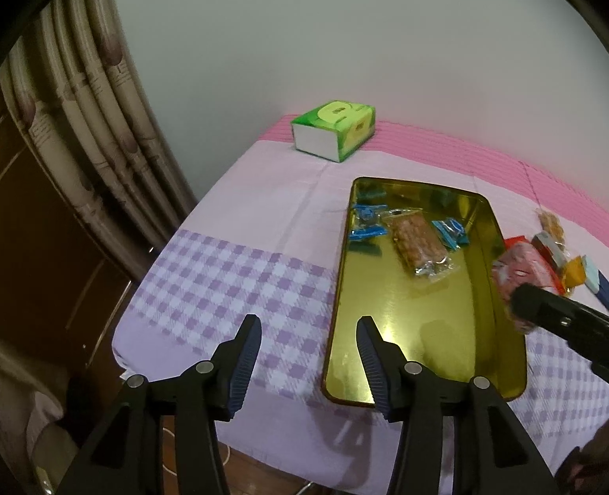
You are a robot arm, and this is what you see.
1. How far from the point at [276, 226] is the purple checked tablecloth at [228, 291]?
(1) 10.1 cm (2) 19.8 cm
1
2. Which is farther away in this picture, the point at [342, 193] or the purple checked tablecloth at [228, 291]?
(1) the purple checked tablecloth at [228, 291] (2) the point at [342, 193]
2
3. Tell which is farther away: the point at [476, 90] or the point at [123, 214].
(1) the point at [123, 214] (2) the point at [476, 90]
1
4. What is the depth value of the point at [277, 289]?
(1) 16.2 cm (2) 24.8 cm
2
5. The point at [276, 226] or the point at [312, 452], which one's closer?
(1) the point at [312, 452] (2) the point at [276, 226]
1
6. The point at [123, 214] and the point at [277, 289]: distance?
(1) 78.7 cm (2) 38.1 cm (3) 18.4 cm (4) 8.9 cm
1
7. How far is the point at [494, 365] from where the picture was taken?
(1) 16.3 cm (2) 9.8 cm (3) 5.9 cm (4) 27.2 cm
1
